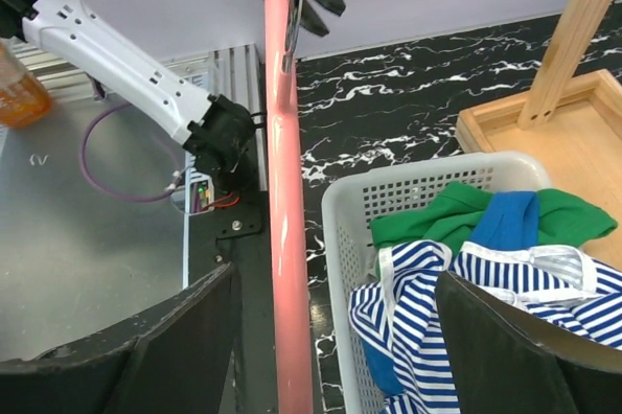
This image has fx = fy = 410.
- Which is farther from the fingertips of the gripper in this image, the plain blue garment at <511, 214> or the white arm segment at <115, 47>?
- the white arm segment
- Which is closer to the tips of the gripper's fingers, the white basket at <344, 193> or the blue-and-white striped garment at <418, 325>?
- the blue-and-white striped garment
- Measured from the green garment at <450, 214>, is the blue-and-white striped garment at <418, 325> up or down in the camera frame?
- down
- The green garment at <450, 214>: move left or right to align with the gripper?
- left
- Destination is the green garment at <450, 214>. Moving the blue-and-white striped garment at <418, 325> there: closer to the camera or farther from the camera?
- farther
